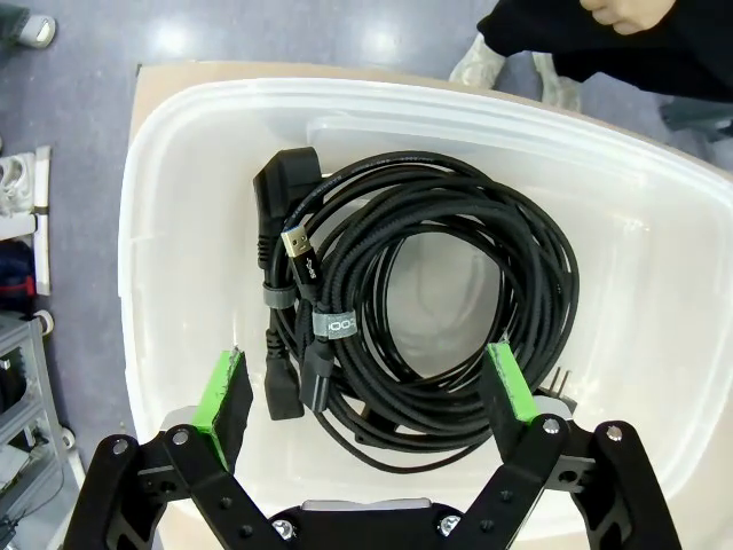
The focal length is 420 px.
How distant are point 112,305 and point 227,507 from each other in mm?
1346

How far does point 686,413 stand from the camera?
7.95 inches

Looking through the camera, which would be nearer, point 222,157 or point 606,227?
point 222,157

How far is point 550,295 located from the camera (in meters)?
0.230

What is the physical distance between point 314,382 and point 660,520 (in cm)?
17.3

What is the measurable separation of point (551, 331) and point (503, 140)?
5.02 inches

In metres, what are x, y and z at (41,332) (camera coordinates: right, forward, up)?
(-1.088, 1.086, -0.172)

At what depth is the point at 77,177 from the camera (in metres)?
1.082

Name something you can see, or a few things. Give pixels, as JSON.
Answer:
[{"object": "cables", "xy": [435, 311]}]

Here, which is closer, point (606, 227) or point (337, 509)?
point (337, 509)

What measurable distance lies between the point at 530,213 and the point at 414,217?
7.4cm

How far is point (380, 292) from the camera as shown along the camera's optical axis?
241 millimetres

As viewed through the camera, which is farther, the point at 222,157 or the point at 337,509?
the point at 222,157

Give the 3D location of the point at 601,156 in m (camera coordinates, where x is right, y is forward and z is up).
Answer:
(0.106, 0.160, 0.056)

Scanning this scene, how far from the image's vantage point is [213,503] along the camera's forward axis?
0.250ft

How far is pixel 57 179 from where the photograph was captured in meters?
1.079

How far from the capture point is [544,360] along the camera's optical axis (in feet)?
0.796

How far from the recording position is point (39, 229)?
107.4cm
